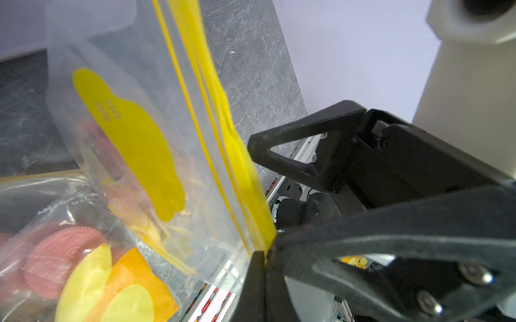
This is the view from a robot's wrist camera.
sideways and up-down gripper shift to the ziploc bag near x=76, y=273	13.4 cm left, 4.1 cm down
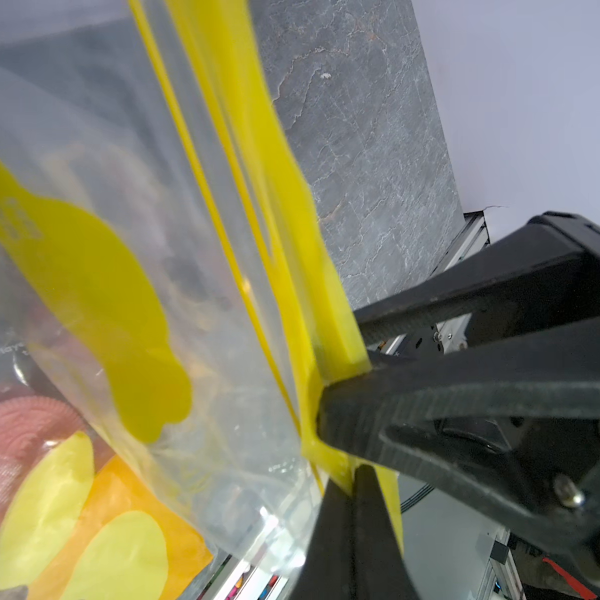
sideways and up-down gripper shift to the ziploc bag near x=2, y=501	12.8 cm left, 3.3 cm down
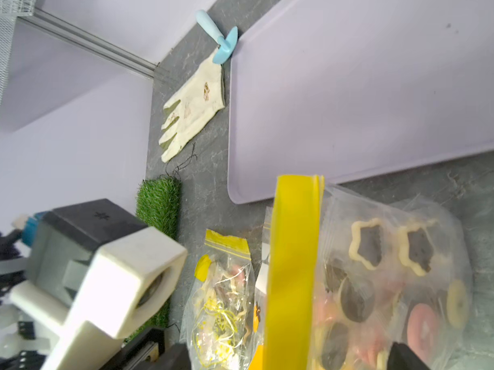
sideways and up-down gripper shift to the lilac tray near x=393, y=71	10.7 cm right, 8.0 cm up
